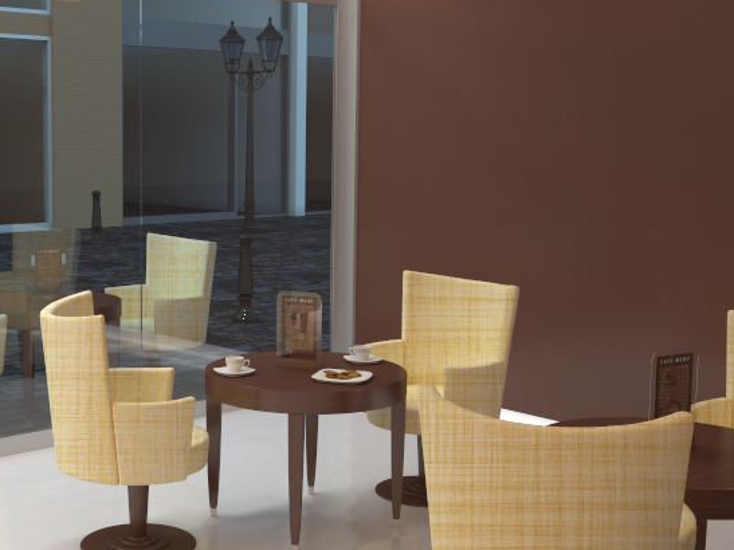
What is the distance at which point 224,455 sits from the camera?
6.26 m

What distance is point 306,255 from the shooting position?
7591mm

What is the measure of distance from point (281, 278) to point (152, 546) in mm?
2874

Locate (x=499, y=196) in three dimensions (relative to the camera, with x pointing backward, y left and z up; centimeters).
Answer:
(-698, -76, 45)

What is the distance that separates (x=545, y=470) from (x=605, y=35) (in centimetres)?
389

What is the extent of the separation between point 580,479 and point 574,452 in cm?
7

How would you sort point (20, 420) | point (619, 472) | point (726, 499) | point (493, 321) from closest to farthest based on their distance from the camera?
point (619, 472) < point (726, 499) < point (493, 321) < point (20, 420)

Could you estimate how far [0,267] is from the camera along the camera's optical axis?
19.6ft

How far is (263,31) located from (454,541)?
14.9ft

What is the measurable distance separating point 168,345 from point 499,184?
2130 millimetres

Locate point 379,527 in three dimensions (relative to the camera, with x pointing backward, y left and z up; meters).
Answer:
(-5.21, -0.05, -1.09)

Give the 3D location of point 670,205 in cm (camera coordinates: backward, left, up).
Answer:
(-621, -152, 35)

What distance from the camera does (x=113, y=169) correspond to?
6431mm

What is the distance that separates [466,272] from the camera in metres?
7.20

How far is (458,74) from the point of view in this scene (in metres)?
7.12

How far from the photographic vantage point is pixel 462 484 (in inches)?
125

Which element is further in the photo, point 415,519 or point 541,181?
point 541,181

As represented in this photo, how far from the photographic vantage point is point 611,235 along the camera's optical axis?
6.48 meters

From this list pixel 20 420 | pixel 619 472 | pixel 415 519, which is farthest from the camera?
pixel 20 420

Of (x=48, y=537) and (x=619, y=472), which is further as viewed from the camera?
(x=48, y=537)

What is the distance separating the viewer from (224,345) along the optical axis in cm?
715

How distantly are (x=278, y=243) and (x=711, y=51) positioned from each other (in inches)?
110

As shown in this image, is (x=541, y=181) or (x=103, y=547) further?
(x=541, y=181)
